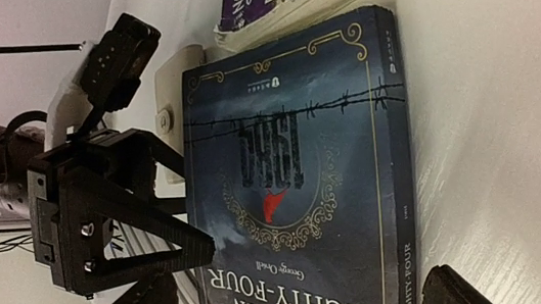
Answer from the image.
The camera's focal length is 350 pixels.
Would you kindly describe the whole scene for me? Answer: A dark blue book with gold decoration and a barbed wire design lies on a pale surface, and its printed text appears upside down in the view. A black mechanical gripper-like device is on the left, next to some other items. Part of another object with a purple area is visible at the top.
Give me the fingertip distance to the cover at 301,201. A rough figure will do. Answer in a sentence. Answer: The Euclidean distance from the gripper fingertips to the cover at 301,201 is 8 cm.
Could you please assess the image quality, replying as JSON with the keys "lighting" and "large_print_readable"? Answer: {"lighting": "bright enough to see the main objects", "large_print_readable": true}
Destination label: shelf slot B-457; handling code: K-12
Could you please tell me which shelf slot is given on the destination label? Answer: Shelf slot B-457.
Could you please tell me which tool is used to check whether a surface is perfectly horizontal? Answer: A spirit level.
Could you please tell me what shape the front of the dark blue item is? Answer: The front of the dark blue item is rectangular.
